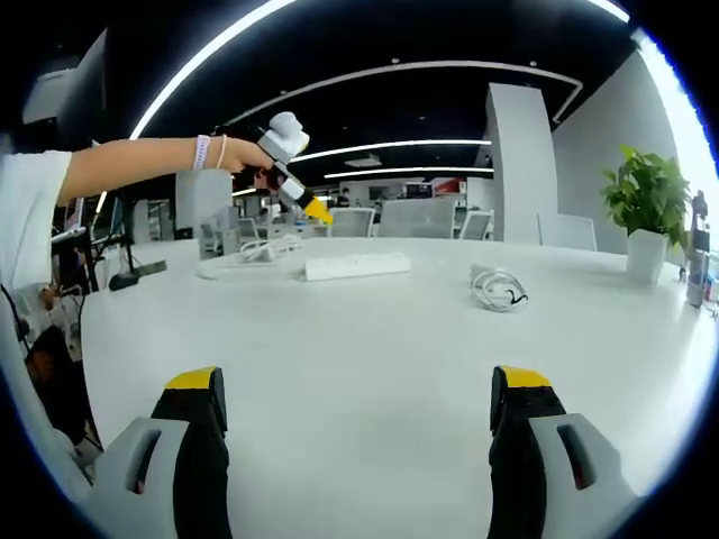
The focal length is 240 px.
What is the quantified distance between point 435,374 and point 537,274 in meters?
0.42

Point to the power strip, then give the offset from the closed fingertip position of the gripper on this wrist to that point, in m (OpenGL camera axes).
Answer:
(348, 266), offset (-0.029, 0.057, -0.304)

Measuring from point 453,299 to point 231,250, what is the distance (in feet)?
12.69

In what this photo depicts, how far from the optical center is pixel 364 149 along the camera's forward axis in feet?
14.51

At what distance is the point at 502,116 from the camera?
204.7 centimetres

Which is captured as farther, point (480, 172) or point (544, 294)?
point (480, 172)

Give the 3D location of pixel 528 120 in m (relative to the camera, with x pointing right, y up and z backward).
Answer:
(2.091, 1.808, -1.916)

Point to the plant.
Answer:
(644, 201)

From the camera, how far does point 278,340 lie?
0.672ft

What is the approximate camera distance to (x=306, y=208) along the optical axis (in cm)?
35.4

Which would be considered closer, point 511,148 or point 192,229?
point 511,148

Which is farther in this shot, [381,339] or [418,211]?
[418,211]

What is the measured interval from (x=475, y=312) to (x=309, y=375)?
20.7cm

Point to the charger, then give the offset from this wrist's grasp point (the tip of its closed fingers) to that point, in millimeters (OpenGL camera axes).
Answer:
(498, 288), offset (196, 25, -180)

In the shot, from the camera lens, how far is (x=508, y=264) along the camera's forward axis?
0.50 m

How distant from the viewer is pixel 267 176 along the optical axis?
0.35m

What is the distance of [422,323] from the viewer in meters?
0.24

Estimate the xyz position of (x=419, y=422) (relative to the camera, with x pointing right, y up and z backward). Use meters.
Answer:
(0.034, -0.086, -0.107)

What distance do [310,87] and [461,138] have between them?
2.82 meters

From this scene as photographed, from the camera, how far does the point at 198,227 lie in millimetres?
3732
